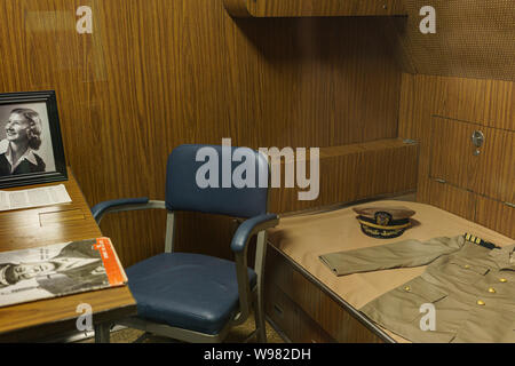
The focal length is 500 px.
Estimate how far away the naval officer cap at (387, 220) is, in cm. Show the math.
Edge pixels: (354, 212), (415, 212)
Real size ≈ 31.8 cm
Size in pixels = 415 - 354 = 61 px
Depth = focal length · real size / size in pixels = 500 · 31.8 / 61 = 260.7 cm
